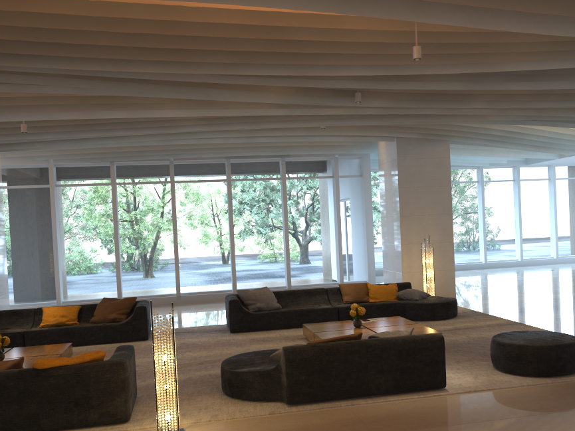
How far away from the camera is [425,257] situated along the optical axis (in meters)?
11.8

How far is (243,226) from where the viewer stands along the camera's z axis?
1492 cm

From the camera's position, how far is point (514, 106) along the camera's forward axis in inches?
370

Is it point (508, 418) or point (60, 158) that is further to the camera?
point (60, 158)

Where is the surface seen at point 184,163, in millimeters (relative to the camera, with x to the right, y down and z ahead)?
(-2531, -1284, 14633)

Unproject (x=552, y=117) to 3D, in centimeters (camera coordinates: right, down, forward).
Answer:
(489, -180, 1087)

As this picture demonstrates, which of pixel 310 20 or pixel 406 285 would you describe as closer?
pixel 310 20

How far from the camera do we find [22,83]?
6724 millimetres

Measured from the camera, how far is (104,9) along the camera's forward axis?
571cm

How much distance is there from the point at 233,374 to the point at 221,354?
2.33m

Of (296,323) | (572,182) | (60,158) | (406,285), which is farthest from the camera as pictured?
(572,182)

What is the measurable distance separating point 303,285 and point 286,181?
271cm

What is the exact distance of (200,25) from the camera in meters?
6.12

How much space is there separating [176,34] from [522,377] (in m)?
5.11

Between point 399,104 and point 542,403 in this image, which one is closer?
point 542,403

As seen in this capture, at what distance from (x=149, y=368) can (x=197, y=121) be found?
14.4ft

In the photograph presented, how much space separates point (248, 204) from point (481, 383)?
9.60 metres

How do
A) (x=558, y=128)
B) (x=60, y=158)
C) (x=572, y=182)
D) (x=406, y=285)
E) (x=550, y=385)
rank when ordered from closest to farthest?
(x=550, y=385), (x=406, y=285), (x=60, y=158), (x=558, y=128), (x=572, y=182)

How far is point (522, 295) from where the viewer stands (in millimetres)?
12858

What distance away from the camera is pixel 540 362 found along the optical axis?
6143 millimetres

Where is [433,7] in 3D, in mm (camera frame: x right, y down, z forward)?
(1291, -1841, 5279)

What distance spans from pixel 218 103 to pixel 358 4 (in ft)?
14.2

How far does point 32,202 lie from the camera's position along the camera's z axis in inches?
554
